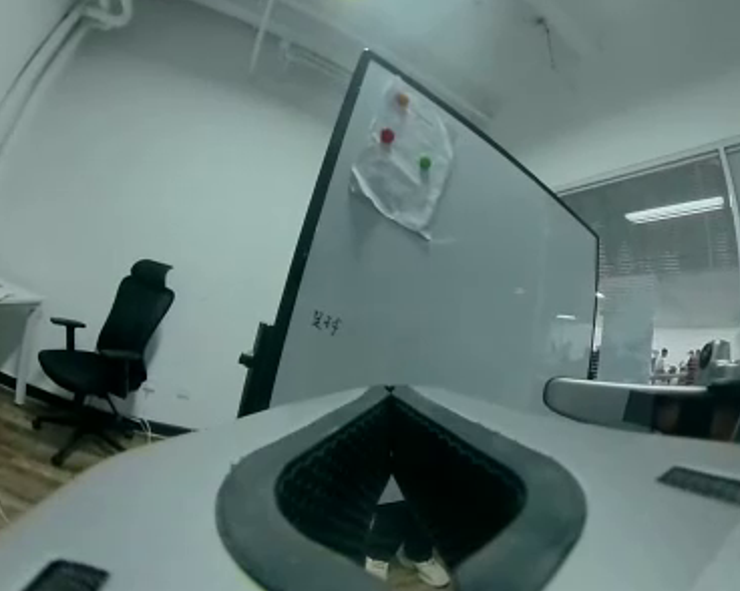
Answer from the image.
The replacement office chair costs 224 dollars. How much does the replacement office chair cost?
The replacement office chair costs 224 dollars.
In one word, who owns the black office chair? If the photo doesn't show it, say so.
Unknown
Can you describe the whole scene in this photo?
This is an office-like room with a large tilted whiteboard, which has a crinkled translucent sheet held up by small colored round pieces. A black office chair stands by a pale wall on the left, and a window with blinds is on the right. A pale surface with a dark-rimmed opening fills the foreground, and a person's shoes can be seen through the opening.
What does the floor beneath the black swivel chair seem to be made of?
It seems to be made of wood or a wood-look material.
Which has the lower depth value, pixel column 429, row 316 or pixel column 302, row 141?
pixel column 429, row 316
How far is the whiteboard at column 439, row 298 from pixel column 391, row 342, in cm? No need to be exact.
14
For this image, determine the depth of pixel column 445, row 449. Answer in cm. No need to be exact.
8
